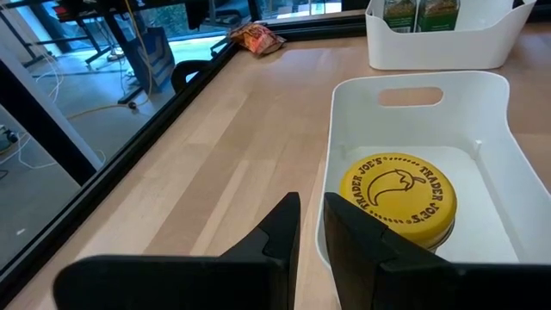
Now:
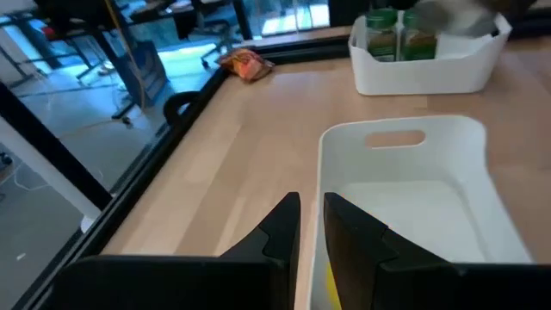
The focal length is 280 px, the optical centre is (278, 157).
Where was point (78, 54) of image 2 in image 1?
[89, 38]
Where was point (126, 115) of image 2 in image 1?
[133, 101]
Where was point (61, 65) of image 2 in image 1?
[71, 49]
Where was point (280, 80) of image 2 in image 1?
[291, 55]
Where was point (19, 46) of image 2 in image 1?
[30, 27]
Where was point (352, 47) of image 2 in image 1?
[368, 16]
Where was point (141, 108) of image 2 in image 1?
[148, 93]
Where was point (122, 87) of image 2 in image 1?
[130, 73]
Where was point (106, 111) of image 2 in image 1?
[113, 96]
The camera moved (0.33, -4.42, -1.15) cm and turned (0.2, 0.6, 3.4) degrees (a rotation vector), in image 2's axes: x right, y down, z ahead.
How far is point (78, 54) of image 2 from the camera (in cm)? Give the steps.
Same point in image 1: (89, 38)
Lens distortion: small
Without the rotation = (89, 38) rotated by (-0.2, -0.6, -3.4) degrees = (78, 50)
Shift in y = 50 - 54 = -4 px, too small to triangulate
Depth ≈ 342.6 cm
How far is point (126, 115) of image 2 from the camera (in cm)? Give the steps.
Same point in image 1: (133, 101)
Lens distortion: small
Without the rotation = (133, 101) rotated by (-0.2, -0.6, -3.4) degrees = (126, 111)
Shift in y = 111 - 115 = -4 px, too small to triangulate
Depth ≈ 256.4 cm
